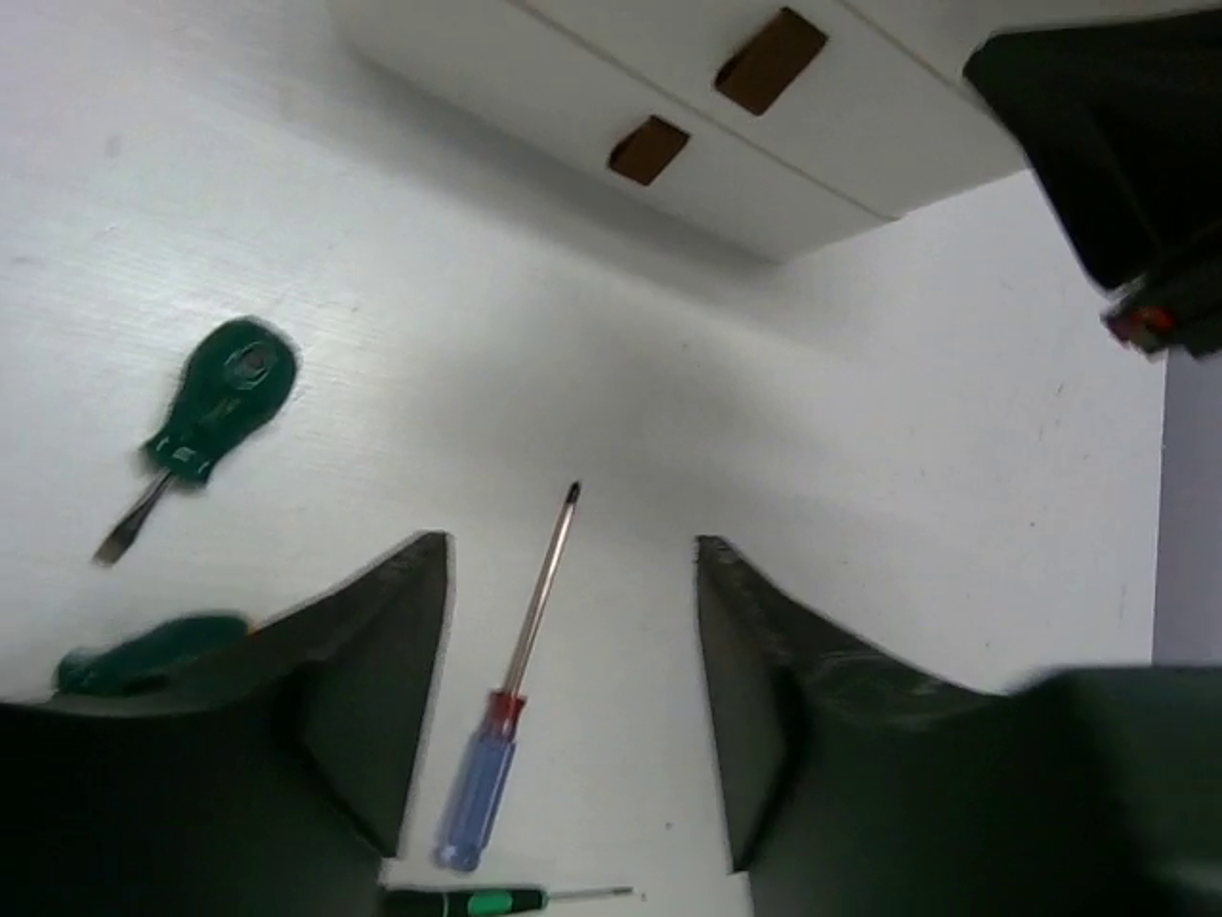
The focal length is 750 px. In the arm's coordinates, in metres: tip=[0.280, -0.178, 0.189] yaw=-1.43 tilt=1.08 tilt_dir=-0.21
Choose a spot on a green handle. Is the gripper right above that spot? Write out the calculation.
Green handle: at (239, 373)
Spot straight below the gripper: (344, 541)
Error right in the picture ≈ -0.044 m
Error up in the picture ≈ 0.058 m
Picture right, in the arm's axes = (cos(yaw), sin(yaw)) = (cos(-1.43), sin(-1.43)) = (0.140, -0.990)
Picture up, in the arm's axes = (-sin(yaw), cos(yaw)) = (0.990, 0.140)
Move = error right * picture right + error up * picture up = -0.044 * (0.140, -0.990) + 0.058 * (0.990, 0.140) = (0.051, 0.052) m
New position = tip + move = (0.280, -0.178) + (0.051, 0.052) = (0.331, -0.126) m
Distance to move = sqrt(0.051^2 + 0.052^2) = 0.073 m
Lined up (within 0.02 m)? 0.073 >= 0.02, so no
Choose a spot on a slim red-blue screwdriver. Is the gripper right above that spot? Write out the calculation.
Slim red-blue screwdriver: at (478, 797)
Spot straight below the gripper: (344, 541)
Error right in the picture ≈ 0.056 m
Error up in the picture ≈ -0.107 m
Picture right, in the arm's axes = (cos(yaw), sin(yaw)) = (cos(-1.43), sin(-1.43)) = (0.140, -0.990)
Picture up, in the arm's axes = (-sin(yaw), cos(yaw)) = (0.990, 0.140)
Move = error right * picture right + error up * picture up = 0.056 * (0.140, -0.990) + (-0.107) * (0.990, 0.140) = (-0.098, -0.070) m
New position = tip + move = (0.280, -0.178) + (-0.098, -0.070) = (0.182, -0.248) m
Distance to move = sqrt((-0.098)^2 + (-0.070)^2) = 0.120 m
Lined up (within 0.02 m)? 0.120 >= 0.02, so no
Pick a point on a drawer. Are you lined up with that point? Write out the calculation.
Drawer: at (485, 56)
Spot straight below the gripper: (344, 541)
Error right in the picture ≈ 0.034 m
Error up in the picture ≈ 0.189 m
Picture right, in the arm's axes = (cos(yaw), sin(yaw)) = (cos(-1.43), sin(-1.43)) = (0.140, -0.990)
Picture up, in the arm's axes = (-sin(yaw), cos(yaw)) = (0.990, 0.140)
Move = error right * picture right + error up * picture up = 0.034 * (0.140, -0.990) + 0.189 * (0.990, 0.140) = (0.192, -0.007) m
New position = tip + move = (0.280, -0.178) + (0.192, -0.007) = (0.472, -0.185) m
Distance to move = sqrt(0.192^2 + (-0.007)^2) = 0.192 m
Lined up (within 0.02 m)? 0.192 >= 0.02, so no
